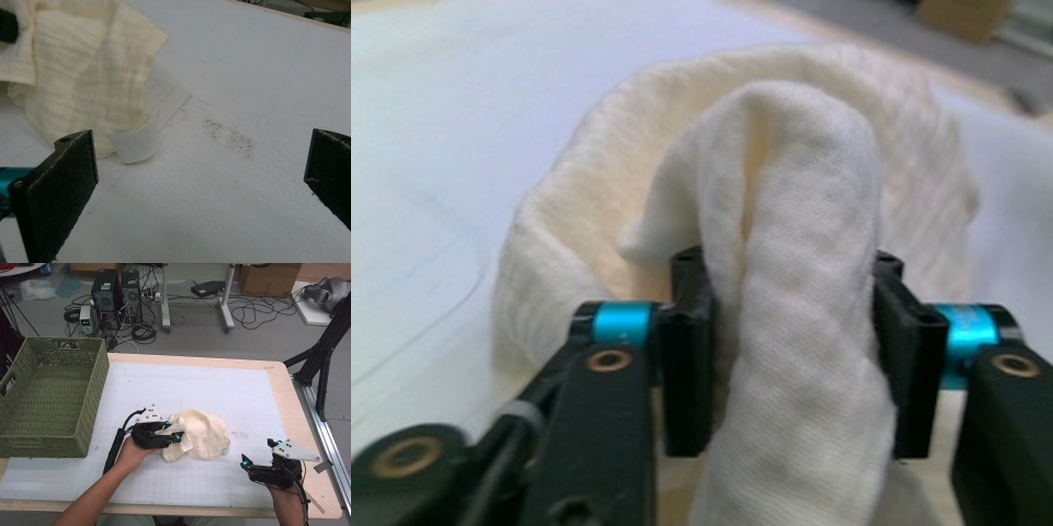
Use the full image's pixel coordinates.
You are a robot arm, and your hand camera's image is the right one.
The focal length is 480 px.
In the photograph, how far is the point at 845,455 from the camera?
7.0 cm

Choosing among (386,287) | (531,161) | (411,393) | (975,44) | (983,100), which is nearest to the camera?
(411,393)

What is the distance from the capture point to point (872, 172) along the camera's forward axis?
88mm

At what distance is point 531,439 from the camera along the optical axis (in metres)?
0.065

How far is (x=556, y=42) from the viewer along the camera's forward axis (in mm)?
309

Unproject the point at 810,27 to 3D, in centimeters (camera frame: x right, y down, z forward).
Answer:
(9.2, -20.0, 39.8)

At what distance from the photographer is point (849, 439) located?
0.232ft

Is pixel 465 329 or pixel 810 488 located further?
pixel 465 329

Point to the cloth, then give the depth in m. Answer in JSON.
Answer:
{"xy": [797, 220], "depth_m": 0.082}

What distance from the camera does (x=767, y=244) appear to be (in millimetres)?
82

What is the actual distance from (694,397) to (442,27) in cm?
31.8

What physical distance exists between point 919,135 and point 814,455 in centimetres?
13.7

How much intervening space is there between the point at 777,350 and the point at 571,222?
0.094 meters

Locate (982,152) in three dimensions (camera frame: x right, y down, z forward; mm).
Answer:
(174, -69, 283)

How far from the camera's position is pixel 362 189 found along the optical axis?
195 millimetres

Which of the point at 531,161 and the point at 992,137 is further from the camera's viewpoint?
the point at 992,137

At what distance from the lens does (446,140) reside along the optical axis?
0.223 meters

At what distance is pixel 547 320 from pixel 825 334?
7.4 centimetres
